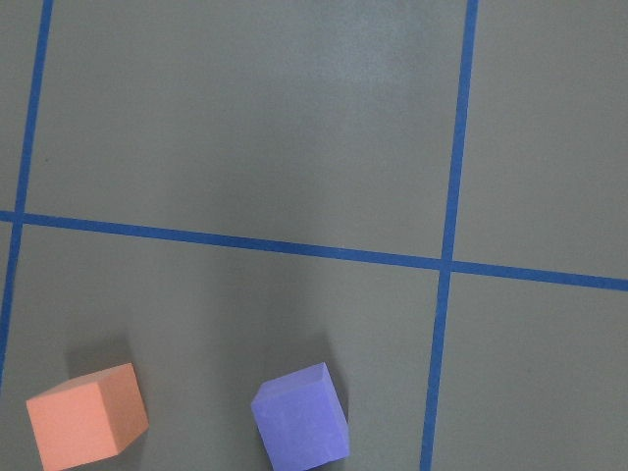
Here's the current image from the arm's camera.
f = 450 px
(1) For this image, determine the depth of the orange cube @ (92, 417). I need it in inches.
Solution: 13.9 in
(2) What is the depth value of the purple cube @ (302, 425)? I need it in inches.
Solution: 13.7 in
